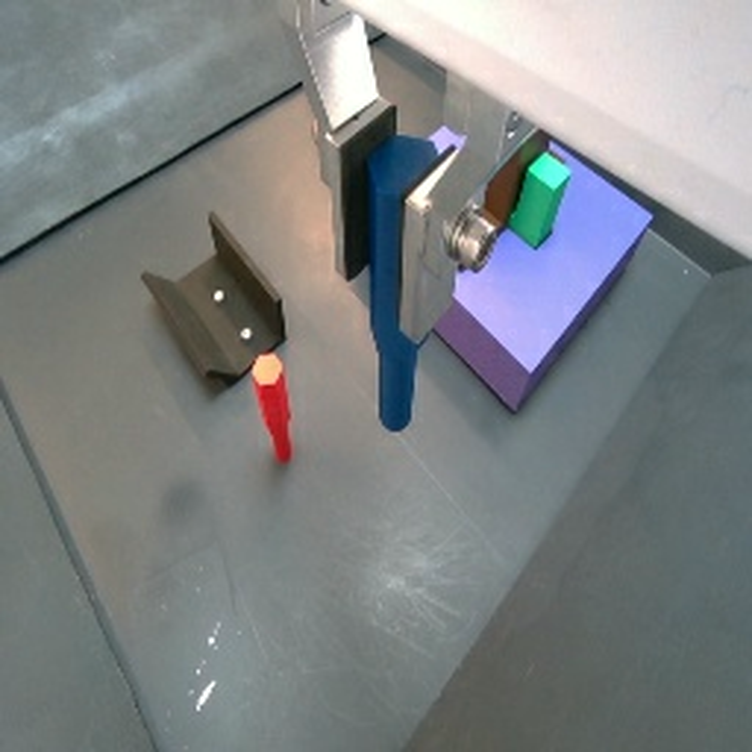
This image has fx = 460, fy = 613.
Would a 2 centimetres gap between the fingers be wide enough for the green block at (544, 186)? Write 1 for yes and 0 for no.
0
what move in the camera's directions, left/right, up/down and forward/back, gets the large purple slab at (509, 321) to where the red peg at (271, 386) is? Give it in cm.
Left by 19.9 centimetres / down by 4.3 centimetres / back by 9.1 centimetres
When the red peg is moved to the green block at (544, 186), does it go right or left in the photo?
Right
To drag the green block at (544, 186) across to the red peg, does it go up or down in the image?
Down
